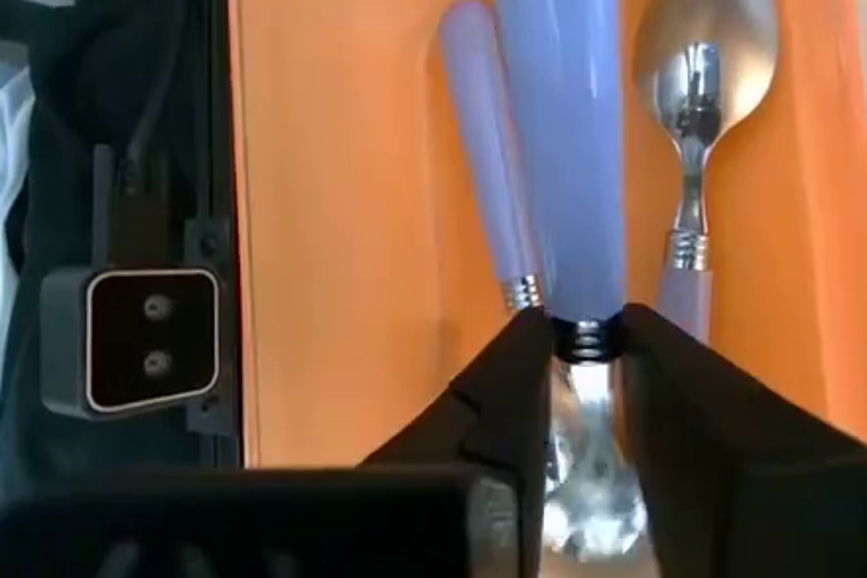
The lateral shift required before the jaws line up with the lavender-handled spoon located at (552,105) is 0.3 in to the left.
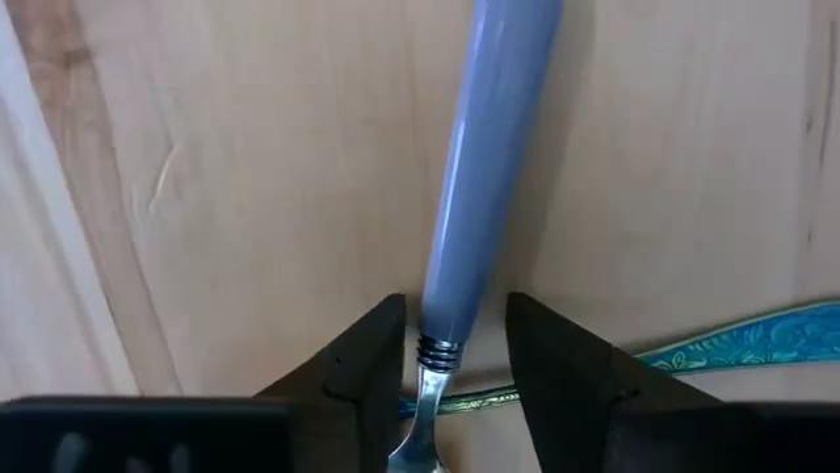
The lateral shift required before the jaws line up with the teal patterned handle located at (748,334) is 2.7 in to the right.
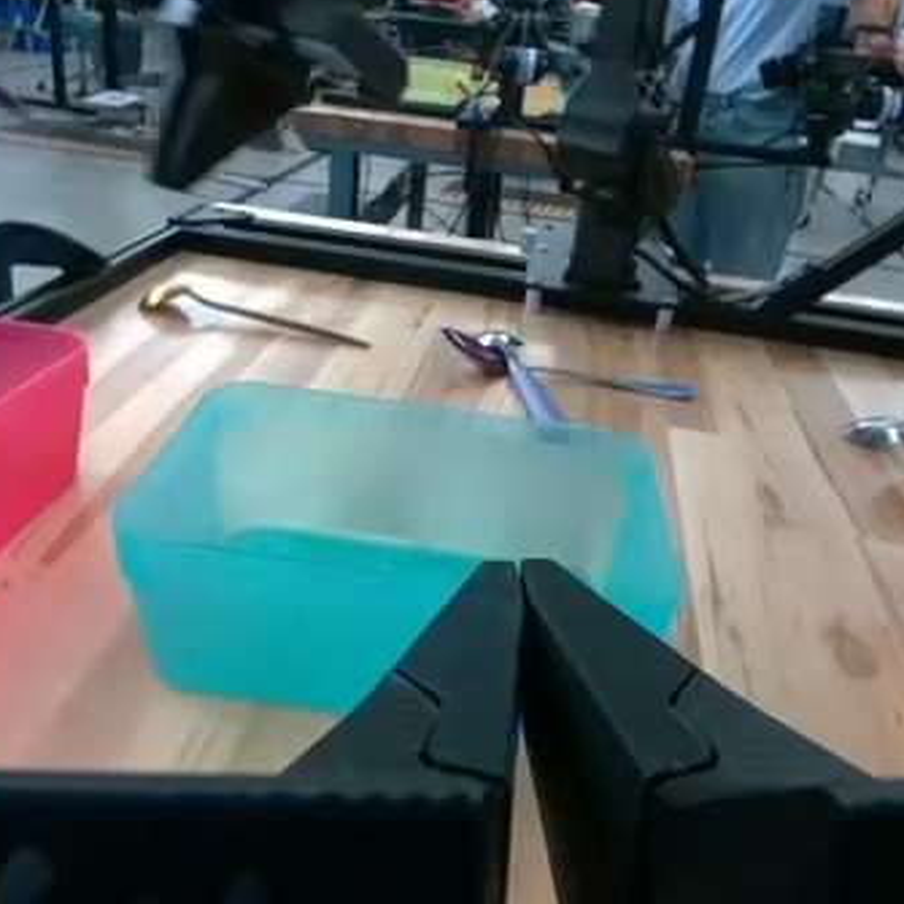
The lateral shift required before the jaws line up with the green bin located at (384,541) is 1.6 in to the left.
